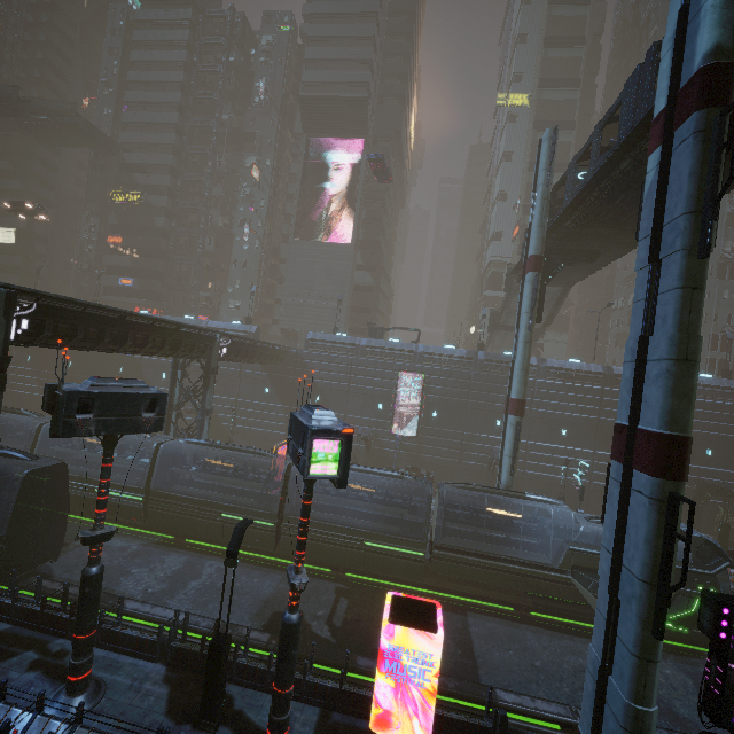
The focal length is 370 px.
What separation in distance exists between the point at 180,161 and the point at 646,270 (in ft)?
204

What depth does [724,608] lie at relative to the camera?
9.43 metres

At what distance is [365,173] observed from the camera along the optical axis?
50719 mm

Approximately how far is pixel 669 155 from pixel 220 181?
189 feet

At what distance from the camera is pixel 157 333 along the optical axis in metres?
19.8

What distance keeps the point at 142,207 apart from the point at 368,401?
44.8m

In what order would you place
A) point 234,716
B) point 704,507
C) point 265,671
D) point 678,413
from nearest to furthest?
1. point 678,413
2. point 234,716
3. point 265,671
4. point 704,507

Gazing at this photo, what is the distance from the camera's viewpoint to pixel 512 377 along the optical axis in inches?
934

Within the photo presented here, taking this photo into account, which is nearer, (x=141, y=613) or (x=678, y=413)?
(x=678, y=413)

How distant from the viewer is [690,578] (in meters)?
17.5

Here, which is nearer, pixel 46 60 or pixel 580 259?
pixel 580 259

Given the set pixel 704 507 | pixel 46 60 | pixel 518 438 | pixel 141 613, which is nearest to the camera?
pixel 141 613

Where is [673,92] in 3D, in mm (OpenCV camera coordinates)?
(8268, -7403, 9891)

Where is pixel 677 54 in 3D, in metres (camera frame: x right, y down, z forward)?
(8.37, -8.44, 9.91)

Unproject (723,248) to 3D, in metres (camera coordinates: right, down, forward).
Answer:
(44.42, -14.81, 45.78)

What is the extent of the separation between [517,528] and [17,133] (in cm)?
8769

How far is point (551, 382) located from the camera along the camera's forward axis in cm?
3500

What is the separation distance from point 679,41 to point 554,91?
54.8m

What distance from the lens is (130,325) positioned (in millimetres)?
17672

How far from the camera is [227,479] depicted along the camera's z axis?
69.7 feet

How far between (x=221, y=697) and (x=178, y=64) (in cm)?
7136

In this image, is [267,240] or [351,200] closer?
[267,240]

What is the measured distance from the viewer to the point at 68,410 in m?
9.77
